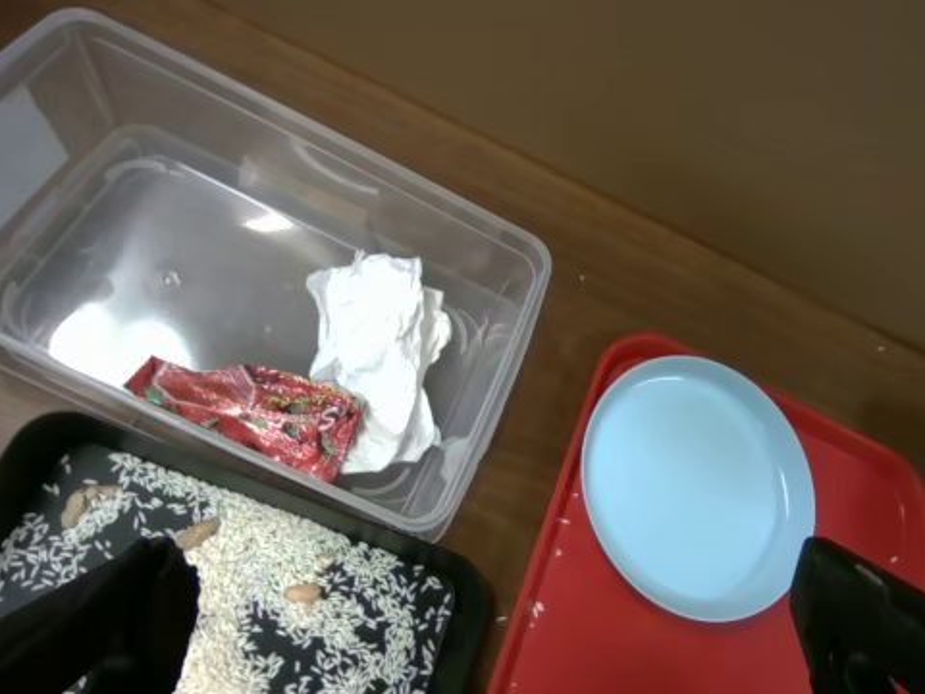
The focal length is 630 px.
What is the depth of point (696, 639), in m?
0.423
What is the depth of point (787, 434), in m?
0.477
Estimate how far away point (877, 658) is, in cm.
7.6
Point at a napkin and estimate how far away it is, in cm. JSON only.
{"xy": [374, 338], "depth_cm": 39.0}
